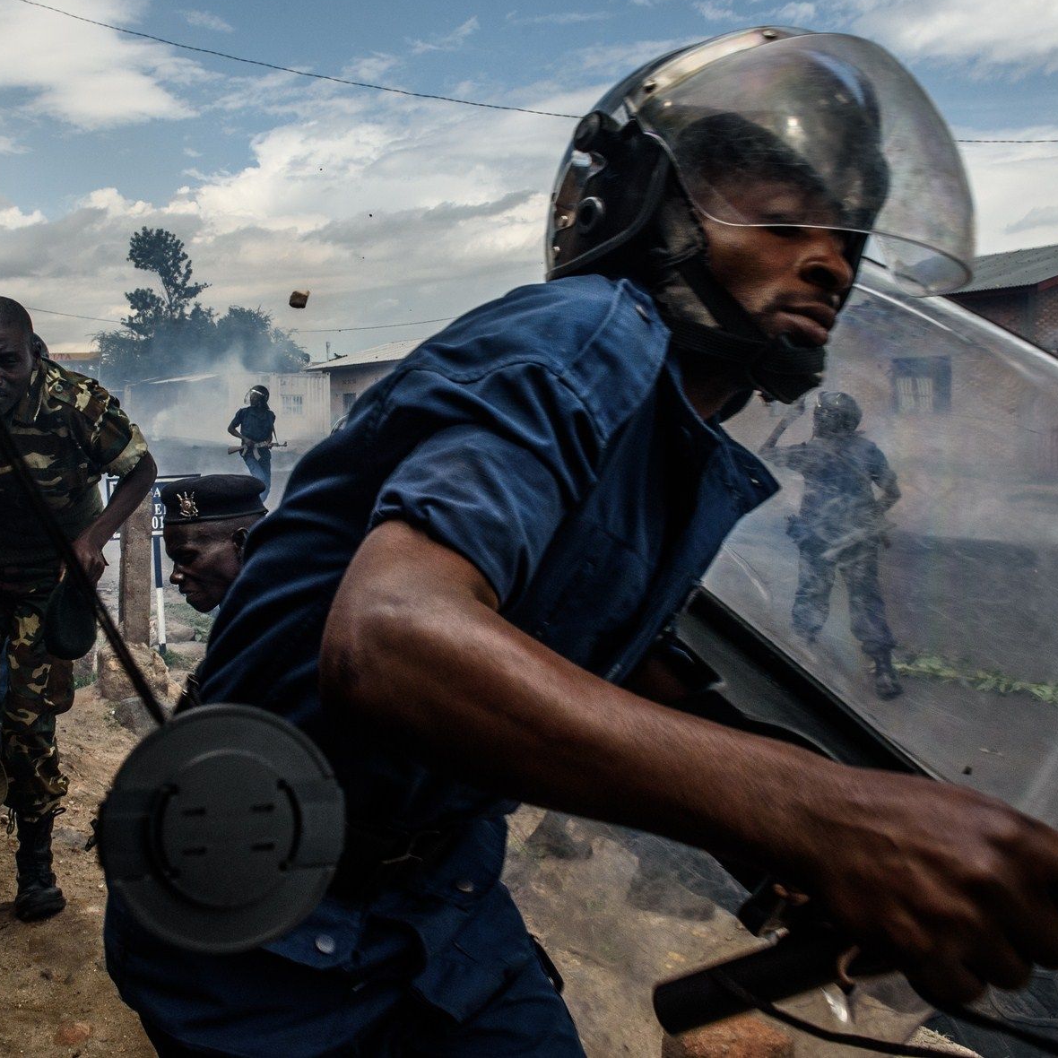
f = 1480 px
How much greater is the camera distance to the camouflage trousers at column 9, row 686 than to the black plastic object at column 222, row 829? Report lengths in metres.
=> 2.30 m
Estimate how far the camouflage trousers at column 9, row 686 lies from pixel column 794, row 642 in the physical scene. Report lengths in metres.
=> 2.30 m
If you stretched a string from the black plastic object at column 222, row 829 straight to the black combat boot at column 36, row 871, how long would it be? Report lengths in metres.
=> 2.36 m
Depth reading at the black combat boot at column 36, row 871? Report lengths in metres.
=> 3.35 m
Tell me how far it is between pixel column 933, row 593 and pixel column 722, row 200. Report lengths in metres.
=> 0.47 m
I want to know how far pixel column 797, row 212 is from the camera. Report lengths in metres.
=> 1.57 m
